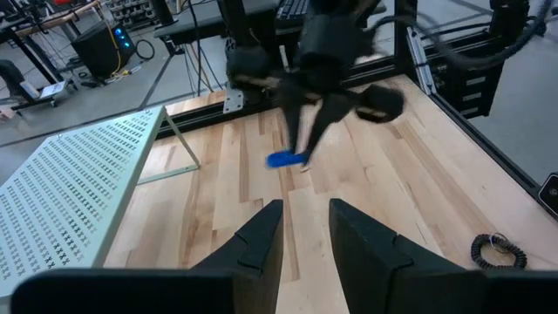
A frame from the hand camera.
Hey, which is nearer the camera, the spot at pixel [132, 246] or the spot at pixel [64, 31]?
The spot at pixel [132, 246]
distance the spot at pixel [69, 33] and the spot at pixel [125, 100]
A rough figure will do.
1.5 m
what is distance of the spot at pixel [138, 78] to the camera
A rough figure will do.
3.7 m
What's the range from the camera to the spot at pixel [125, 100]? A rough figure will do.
3.2 m
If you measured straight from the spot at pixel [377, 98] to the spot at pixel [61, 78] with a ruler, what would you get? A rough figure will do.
4.8 m
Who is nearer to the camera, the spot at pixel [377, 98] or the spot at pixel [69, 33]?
The spot at pixel [377, 98]
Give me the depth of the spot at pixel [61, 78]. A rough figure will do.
3.8 m
